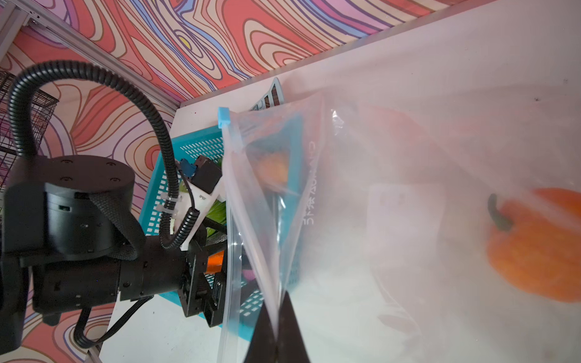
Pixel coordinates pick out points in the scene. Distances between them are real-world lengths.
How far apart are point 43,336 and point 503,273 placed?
902mm

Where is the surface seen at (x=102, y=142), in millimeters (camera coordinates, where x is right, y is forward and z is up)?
(-552, 581, 108)

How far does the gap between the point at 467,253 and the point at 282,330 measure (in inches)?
9.94

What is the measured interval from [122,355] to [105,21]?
74.9cm

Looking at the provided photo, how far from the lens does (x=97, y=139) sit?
57.0 cm

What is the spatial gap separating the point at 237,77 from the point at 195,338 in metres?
0.576

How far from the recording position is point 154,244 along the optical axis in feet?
0.670

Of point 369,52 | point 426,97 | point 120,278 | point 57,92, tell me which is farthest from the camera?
point 57,92

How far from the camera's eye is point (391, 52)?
35.4cm

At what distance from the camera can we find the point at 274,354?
0.204ft

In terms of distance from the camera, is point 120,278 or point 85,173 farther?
point 120,278

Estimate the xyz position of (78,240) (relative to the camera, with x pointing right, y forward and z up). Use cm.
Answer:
(-15.3, 14.1, -4.0)

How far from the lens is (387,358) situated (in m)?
0.239

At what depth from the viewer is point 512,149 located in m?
0.244

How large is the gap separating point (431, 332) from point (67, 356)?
83.9 cm

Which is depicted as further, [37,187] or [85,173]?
[85,173]

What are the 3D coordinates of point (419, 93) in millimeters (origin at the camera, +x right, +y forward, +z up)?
(182, 311, 117)

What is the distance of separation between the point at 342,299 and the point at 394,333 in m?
0.063

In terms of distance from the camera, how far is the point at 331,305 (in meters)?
0.282

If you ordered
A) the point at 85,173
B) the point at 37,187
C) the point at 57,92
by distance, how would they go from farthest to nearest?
the point at 57,92
the point at 85,173
the point at 37,187

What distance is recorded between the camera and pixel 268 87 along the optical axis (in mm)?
493

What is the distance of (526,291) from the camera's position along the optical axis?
20.8 centimetres

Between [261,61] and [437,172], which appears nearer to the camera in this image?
[437,172]
